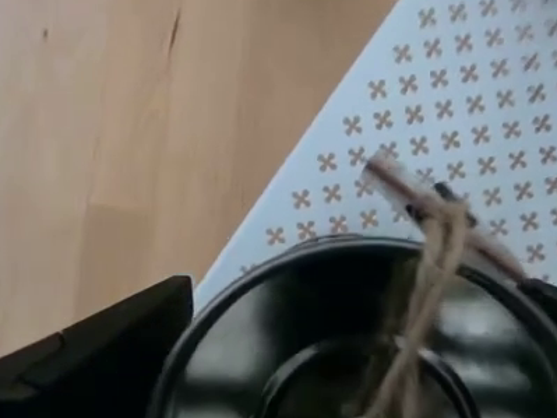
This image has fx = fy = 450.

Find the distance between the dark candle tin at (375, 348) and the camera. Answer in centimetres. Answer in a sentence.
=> The distance between the lens and the dark candle tin at (375, 348) is 8.4 centimetres.
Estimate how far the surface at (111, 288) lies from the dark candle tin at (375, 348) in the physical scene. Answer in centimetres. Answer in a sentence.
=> The distance separating the dark candle tin at (375, 348) and the surface at (111, 288) is roughly 25.8 centimetres.
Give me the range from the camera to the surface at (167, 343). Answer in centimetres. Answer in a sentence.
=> The distance from the camera to the surface at (167, 343) is 9.6 centimetres.
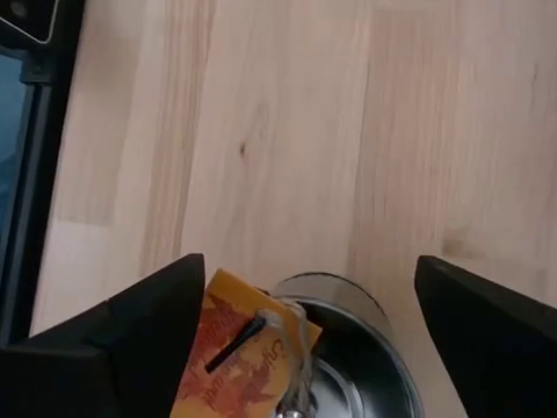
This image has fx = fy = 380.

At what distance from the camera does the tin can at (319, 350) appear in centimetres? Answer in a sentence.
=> Looking through the camera, the tin can at (319, 350) is about 10.5 centimetres away.
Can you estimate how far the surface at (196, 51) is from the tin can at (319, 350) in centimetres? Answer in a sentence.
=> The direct distance between the tin can at (319, 350) and the surface at (196, 51) works out to 19.0 centimetres.
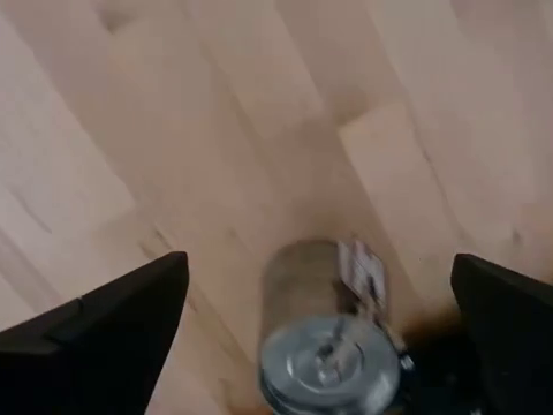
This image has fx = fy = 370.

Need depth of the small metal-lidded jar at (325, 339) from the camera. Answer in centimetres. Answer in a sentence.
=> From the look of it, the small metal-lidded jar at (325, 339) is 19.2 centimetres from the camera.
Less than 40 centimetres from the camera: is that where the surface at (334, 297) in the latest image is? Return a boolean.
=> true
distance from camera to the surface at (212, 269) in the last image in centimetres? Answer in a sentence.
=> The surface at (212, 269) in the last image appears at a camera distance of 27.2 centimetres.
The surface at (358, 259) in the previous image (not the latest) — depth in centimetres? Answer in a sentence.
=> In camera coordinates, the surface at (358, 259) in the previous image (not the latest) has a depth of 19.5 centimetres.
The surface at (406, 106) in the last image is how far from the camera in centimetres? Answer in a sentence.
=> The camera depth at the surface at (406, 106) in the last image is 23.4 centimetres.
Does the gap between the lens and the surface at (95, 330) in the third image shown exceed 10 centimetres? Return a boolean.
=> false
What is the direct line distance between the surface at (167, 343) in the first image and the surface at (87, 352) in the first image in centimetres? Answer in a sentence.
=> The surface at (87, 352) in the first image lies at a distance from the surface at (167, 343) in the first image of about 2.7 centimetres.
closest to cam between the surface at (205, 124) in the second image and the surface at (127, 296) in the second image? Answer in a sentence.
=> Measured from the camera, the closer of the surface at (205, 124) in the second image and the surface at (127, 296) in the second image is the surface at (127, 296) in the second image.
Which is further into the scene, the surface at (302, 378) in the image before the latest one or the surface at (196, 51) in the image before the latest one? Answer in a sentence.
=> Of the surface at (302, 378) in the image before the latest one and the surface at (196, 51) in the image before the latest one, the camera is farther from the surface at (196, 51) in the image before the latest one.
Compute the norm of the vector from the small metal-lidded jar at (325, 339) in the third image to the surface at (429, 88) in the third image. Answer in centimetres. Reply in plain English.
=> Straight-line distance, the small metal-lidded jar at (325, 339) in the third image to the surface at (429, 88) in the third image: 16.4 centimetres.
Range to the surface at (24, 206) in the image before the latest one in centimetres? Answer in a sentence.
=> The camera depth at the surface at (24, 206) in the image before the latest one is 23.8 centimetres.
